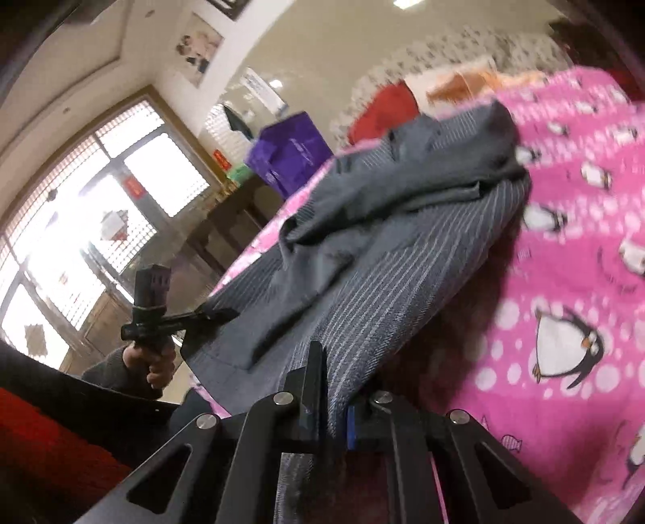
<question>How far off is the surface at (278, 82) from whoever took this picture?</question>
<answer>52.5 in</answer>
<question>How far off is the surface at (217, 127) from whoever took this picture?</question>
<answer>81.5 in</answer>
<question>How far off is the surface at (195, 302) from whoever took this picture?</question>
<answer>99.5 in</answer>
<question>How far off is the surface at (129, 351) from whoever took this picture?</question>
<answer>11.0 in</answer>
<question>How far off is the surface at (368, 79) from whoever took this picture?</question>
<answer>35.1 in</answer>
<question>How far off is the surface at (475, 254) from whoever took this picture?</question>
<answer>5.7 in</answer>
